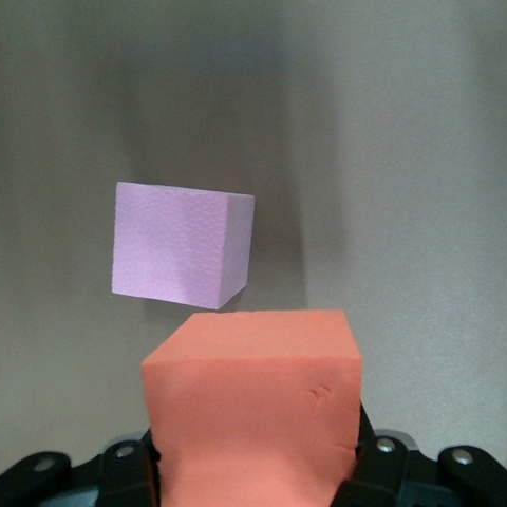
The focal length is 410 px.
toward the lone pink block located at (181, 243), the camera-relative depth direction for the orange block located at (255, 401): farther
Sliding the lone pink block located at (181, 243) over to the orange block located at (255, 401) would move it in the image in this vertical direction: down.
